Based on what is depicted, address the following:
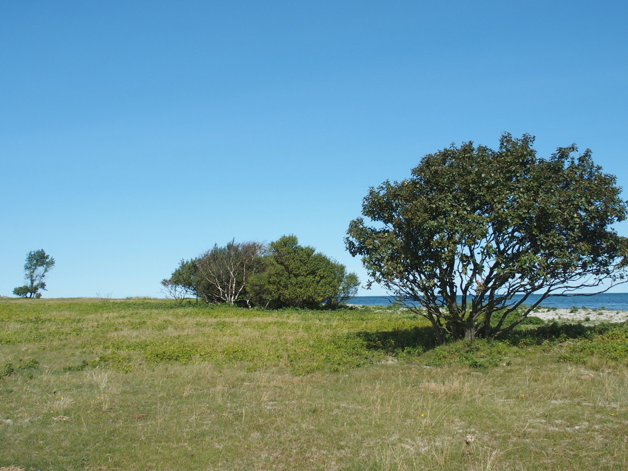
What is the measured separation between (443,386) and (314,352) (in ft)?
25.4

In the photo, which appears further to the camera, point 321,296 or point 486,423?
point 321,296

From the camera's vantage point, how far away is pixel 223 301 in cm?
6294

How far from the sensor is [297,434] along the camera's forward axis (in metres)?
9.45

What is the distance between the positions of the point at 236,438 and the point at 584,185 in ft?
49.5

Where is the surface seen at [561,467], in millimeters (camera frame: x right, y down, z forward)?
(4039, 3795, 7471)

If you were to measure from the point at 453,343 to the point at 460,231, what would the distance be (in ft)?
16.5

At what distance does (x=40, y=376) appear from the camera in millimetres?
15234

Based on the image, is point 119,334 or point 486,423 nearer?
point 486,423

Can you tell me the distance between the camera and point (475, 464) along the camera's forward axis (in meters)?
7.64

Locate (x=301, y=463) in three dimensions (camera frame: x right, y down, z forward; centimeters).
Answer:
(-22, 399, 804)

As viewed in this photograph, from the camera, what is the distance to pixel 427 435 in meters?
9.04

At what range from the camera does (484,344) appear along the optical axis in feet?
58.0

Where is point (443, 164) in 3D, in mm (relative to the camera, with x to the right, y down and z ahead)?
(5291, -2885, 18788)

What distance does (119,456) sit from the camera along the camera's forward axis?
838cm

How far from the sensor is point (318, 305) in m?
54.9

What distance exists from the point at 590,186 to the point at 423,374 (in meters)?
9.37

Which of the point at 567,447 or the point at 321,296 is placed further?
the point at 321,296

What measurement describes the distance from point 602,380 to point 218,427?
10.4 meters

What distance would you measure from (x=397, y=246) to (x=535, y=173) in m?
5.72

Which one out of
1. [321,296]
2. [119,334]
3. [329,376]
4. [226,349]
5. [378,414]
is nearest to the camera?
[378,414]

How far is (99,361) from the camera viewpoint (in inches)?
699

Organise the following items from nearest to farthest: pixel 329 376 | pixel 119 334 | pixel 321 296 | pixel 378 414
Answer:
pixel 378 414, pixel 329 376, pixel 119 334, pixel 321 296
